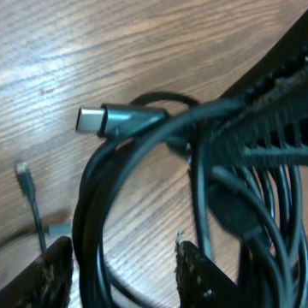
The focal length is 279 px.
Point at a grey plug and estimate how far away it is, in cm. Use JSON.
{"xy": [111, 119], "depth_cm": 10.0}
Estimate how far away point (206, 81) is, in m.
0.324
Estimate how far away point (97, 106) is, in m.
0.279
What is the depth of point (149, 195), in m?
0.302
